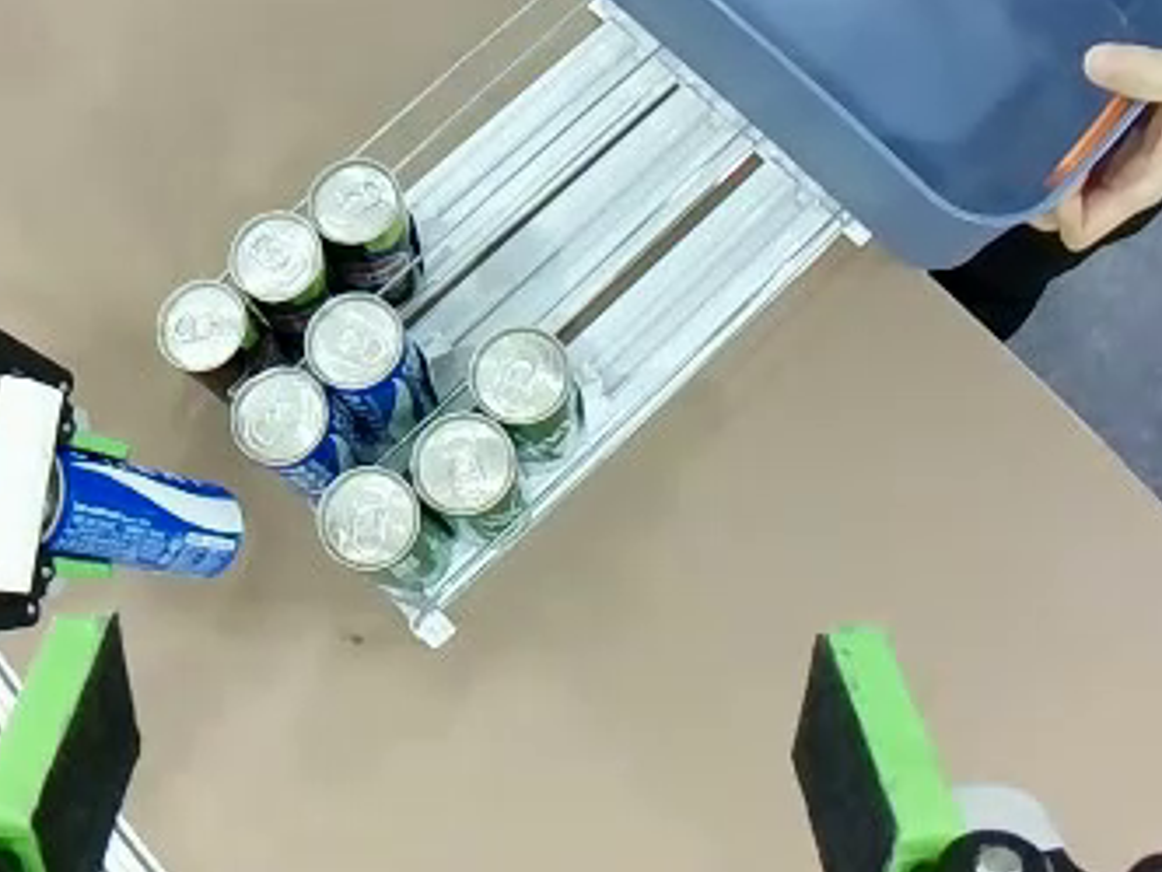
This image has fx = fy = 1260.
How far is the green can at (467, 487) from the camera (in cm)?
63.0
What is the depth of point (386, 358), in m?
0.64
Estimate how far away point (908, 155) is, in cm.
57.8
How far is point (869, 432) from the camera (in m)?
0.73
